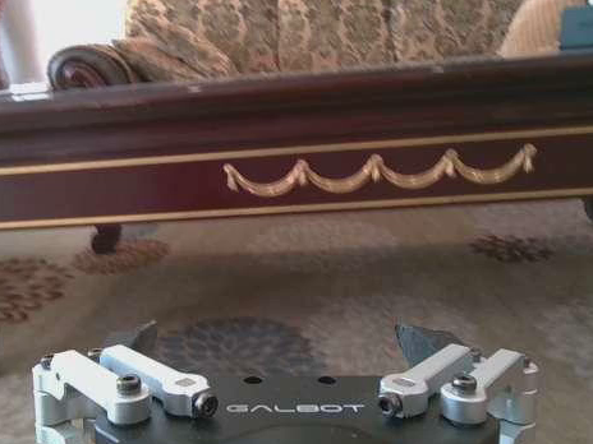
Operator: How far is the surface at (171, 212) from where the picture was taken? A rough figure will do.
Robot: 78 cm
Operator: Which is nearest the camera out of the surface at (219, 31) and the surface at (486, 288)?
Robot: the surface at (486, 288)
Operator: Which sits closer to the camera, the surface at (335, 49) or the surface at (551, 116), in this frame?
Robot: the surface at (551, 116)
